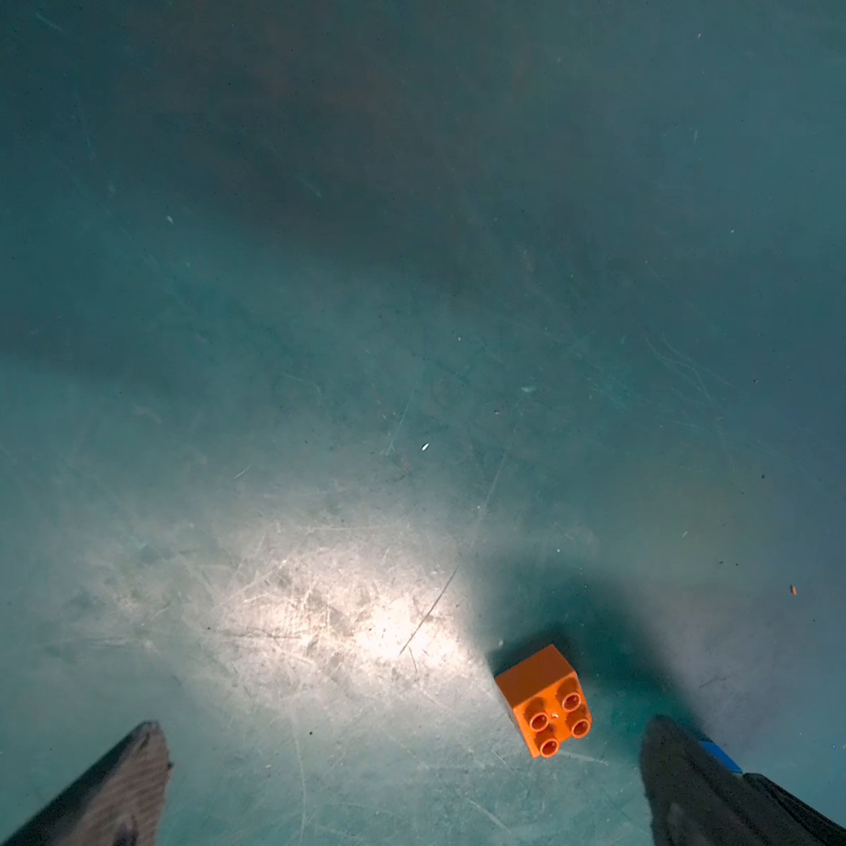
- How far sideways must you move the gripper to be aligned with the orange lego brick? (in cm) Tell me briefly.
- Just about 5.9 centimetres right.
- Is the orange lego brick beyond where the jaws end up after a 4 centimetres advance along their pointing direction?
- yes
